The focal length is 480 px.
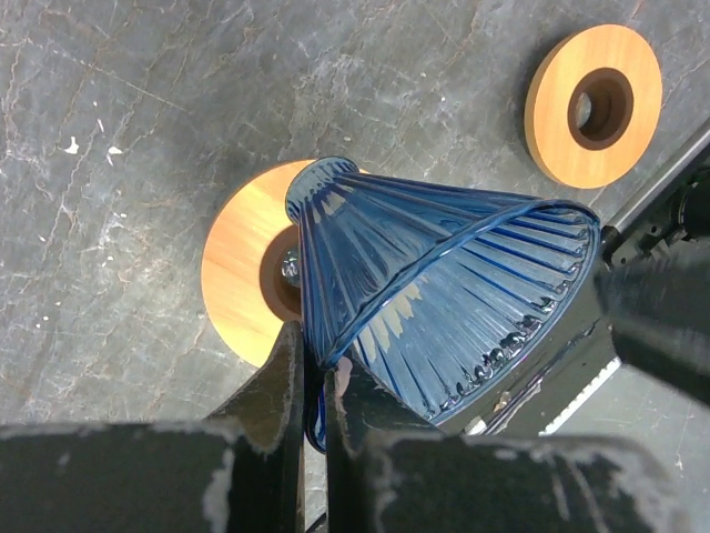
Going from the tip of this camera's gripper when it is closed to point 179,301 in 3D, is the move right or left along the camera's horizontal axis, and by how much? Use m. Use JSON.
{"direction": "left", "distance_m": 0.116}

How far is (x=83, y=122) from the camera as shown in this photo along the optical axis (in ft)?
0.955

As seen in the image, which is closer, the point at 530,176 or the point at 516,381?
the point at 530,176

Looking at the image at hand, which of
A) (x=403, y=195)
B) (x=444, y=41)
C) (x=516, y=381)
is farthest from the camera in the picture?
(x=516, y=381)

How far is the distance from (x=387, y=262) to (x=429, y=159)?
281 millimetres

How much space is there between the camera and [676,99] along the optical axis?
1.424 feet

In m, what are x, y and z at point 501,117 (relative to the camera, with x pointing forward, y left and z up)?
(0.384, -0.114, 0.117)

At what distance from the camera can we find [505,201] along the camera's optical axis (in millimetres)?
115

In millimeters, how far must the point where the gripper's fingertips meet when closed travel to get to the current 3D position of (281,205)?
105

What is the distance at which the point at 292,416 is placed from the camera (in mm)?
76

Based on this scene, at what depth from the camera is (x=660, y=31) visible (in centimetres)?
41.0

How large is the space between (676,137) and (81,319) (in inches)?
20.30

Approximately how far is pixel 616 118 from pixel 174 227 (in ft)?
1.144

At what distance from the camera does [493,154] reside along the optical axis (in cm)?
39.1

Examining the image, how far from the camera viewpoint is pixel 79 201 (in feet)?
0.991

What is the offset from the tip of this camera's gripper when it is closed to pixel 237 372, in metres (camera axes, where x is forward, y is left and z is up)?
(0.222, 0.080, -0.064)

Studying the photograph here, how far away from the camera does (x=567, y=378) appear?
0.478 meters

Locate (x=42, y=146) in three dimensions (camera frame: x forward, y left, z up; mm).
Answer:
(287, 196, 76)

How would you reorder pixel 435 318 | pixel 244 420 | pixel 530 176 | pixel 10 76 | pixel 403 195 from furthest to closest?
pixel 530 176 → pixel 10 76 → pixel 435 318 → pixel 403 195 → pixel 244 420

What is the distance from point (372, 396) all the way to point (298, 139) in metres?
0.279

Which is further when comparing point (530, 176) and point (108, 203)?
point (530, 176)

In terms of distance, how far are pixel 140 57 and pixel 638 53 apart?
1.186ft

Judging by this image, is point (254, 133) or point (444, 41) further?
point (444, 41)

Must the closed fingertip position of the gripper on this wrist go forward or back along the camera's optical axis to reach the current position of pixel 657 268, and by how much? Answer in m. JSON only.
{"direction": "back", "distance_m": 0.023}

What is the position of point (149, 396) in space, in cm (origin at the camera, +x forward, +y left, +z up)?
(35.3, 15.6, -9.9)

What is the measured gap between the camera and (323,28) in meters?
0.323

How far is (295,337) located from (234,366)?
265 mm
